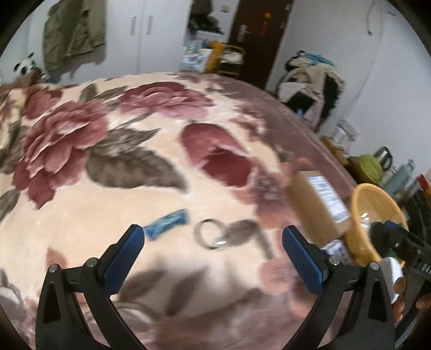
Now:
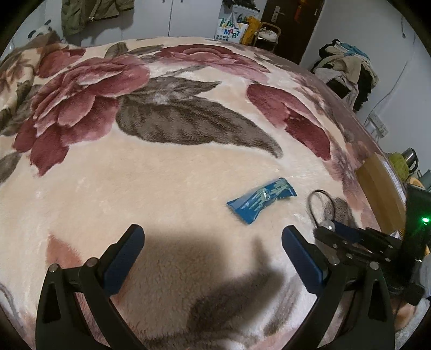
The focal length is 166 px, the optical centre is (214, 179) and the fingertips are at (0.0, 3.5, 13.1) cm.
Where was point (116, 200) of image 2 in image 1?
[85, 227]
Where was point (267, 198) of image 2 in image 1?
[163, 225]
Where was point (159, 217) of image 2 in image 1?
[107, 238]
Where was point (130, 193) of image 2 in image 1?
[92, 223]
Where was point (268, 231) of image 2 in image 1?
[165, 246]
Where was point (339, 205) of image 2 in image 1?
[242, 226]
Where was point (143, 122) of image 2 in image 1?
[102, 171]
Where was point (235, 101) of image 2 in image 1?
[166, 147]
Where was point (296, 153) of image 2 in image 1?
[202, 188]
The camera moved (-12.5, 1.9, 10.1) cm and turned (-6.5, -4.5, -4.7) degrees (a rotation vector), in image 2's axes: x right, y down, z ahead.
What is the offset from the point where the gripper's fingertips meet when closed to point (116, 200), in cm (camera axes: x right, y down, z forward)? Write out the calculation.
In image 1: (85, 227)
Lens distortion: too large to triangulate
Estimated depth ≈ 17.3 cm
Right of the camera ≈ -11.8 cm
Down from the camera ≈ 2.5 cm
Offset = (right, down, depth) − fingertips = (-11.8, 2.5, 17.3) − (0.0, 3.5, 13.1) = (-11.8, -1.0, 4.2) cm
Between the fingers? no
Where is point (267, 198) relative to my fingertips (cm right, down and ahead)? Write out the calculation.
In image 1: (163, 225)
Lens distortion: too large to triangulate
Estimated depth ≈ 17.2 cm
Right of the camera = (x − centre x) × depth ÷ focal length = (267 − 214) × 17.2 ÷ 166 = 5.5 cm
Down from the camera = (y − centre y) × depth ÷ focal length = (198 − 179) × 17.2 ÷ 166 = 2.0 cm
Offset = (right, down, depth) − fingertips = (5.5, 2.0, 17.2) − (0.0, 3.5, 13.1) = (5.5, -1.5, 4.1) cm
Between the fingers? no
